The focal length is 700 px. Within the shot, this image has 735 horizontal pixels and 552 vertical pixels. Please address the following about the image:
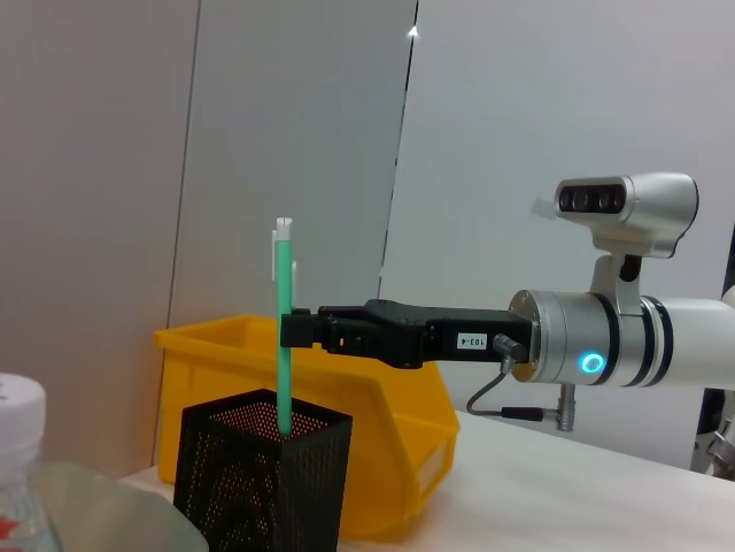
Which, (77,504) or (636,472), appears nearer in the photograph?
(77,504)

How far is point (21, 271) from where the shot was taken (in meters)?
0.444

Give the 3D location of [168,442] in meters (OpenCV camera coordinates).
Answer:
(-0.148, 0.126, 0.544)

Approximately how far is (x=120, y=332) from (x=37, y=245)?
0.332ft

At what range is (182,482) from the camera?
39.5 centimetres

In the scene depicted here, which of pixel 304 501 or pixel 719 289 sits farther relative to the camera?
pixel 719 289

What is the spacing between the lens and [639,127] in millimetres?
812

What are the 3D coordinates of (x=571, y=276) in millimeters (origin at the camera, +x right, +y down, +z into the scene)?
(255, -2, 845)

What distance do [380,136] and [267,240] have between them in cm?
26.3

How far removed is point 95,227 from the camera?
1.609ft

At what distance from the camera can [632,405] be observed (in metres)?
0.825

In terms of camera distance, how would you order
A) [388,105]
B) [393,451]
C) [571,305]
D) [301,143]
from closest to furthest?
[571,305] < [393,451] < [301,143] < [388,105]

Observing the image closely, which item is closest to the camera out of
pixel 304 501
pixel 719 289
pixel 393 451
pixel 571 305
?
pixel 304 501

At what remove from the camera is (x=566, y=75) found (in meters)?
0.839

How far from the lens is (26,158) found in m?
0.435

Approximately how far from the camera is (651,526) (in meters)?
0.594

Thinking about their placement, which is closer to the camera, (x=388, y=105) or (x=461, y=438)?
(x=461, y=438)

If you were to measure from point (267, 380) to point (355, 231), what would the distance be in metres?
0.369

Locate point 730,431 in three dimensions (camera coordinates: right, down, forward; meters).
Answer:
(0.988, 0.408, 1.881)

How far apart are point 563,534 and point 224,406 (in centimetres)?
30.3

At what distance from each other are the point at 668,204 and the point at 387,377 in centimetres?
28.7

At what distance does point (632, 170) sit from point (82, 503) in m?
0.677

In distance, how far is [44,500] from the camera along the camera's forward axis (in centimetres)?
40.6
